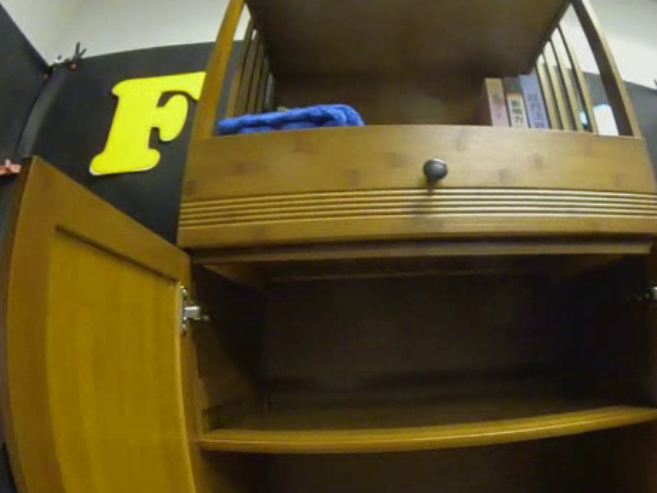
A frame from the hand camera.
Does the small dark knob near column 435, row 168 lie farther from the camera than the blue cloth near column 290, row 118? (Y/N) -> N
